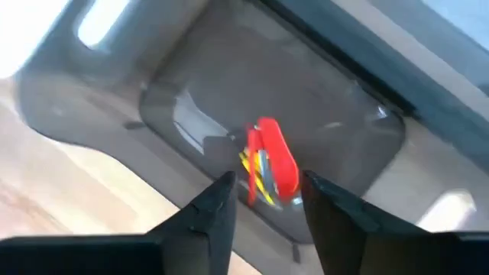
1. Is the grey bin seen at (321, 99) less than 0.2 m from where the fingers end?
yes
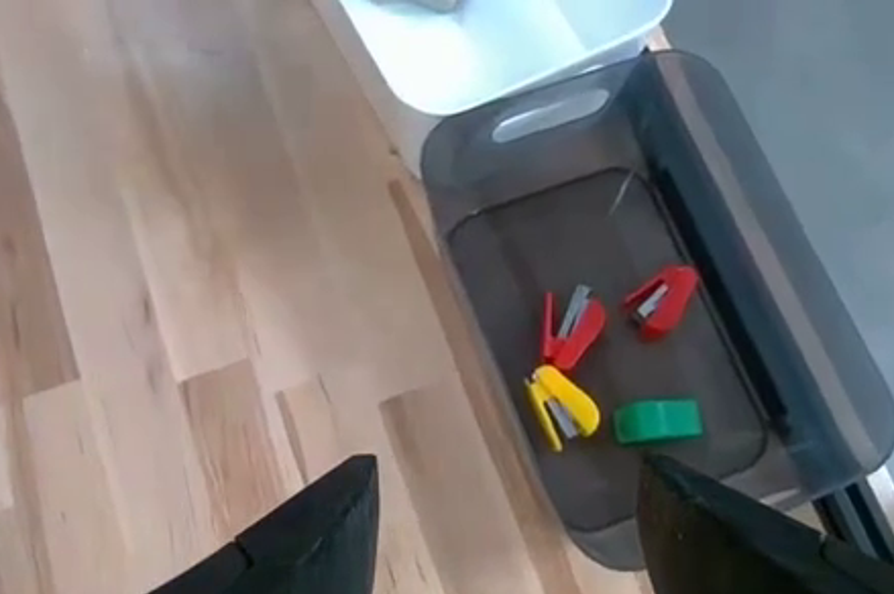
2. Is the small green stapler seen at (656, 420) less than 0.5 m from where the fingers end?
yes
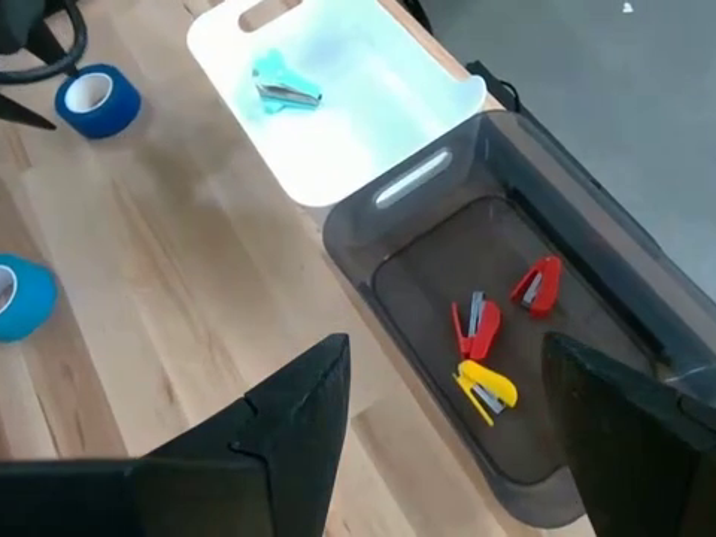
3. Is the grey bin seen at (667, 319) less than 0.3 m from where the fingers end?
yes
